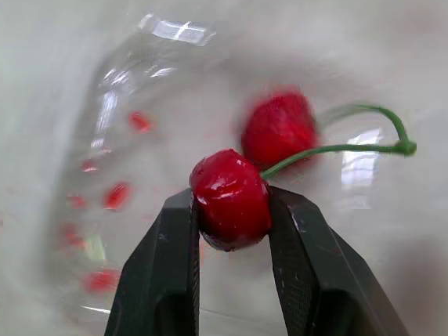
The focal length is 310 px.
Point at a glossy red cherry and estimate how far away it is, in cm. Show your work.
Pixel: (230, 191)
Endpoints: (221, 151), (242, 247)
Size in pixels = sqrt((242 - 221)^2 + (247 - 151)^2) = 98 px
Actual size ≈ 2.8 cm
Distance = focal length * actual size / size in pixels = 310 * 2.8 / 98 = 8.9 cm
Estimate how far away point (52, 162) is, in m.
0.13
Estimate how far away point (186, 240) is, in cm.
6.9
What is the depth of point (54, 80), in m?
0.13
